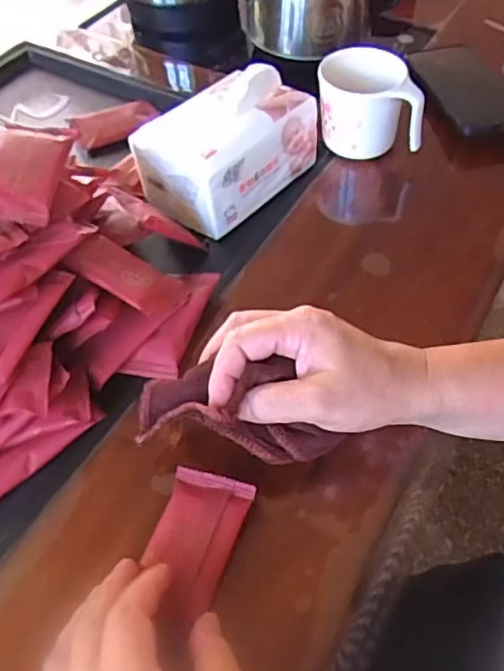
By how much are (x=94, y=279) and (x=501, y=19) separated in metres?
0.623

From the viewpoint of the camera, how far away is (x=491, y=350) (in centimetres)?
35.1

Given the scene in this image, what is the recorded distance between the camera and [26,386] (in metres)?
0.388

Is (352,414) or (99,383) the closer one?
(352,414)

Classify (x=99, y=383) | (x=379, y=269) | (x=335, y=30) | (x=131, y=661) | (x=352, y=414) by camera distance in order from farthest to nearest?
1. (x=335, y=30)
2. (x=379, y=269)
3. (x=99, y=383)
4. (x=352, y=414)
5. (x=131, y=661)

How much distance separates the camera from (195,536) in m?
0.346

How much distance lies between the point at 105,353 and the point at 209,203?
0.482ft

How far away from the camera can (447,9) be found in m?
0.725

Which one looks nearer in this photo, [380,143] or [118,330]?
[118,330]

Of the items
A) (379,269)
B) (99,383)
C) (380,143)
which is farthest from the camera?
(380,143)

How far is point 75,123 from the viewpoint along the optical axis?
62.2 cm

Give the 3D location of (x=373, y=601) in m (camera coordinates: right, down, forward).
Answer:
(0.074, 0.160, 0.349)

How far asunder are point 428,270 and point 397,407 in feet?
0.557

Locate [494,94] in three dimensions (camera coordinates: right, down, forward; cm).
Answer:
(26.2, -25.7, 62.5)

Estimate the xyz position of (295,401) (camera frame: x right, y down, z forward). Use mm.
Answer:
(26, 36, 328)

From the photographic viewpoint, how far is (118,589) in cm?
30.7

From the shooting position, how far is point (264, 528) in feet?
1.146

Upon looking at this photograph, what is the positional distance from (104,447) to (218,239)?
20.6 cm

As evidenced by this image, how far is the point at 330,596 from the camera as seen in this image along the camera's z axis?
325 mm

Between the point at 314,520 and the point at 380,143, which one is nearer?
the point at 314,520

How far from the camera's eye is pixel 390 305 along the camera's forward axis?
0.449 metres

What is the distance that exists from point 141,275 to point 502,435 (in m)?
0.268

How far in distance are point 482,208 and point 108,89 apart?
1.364 ft
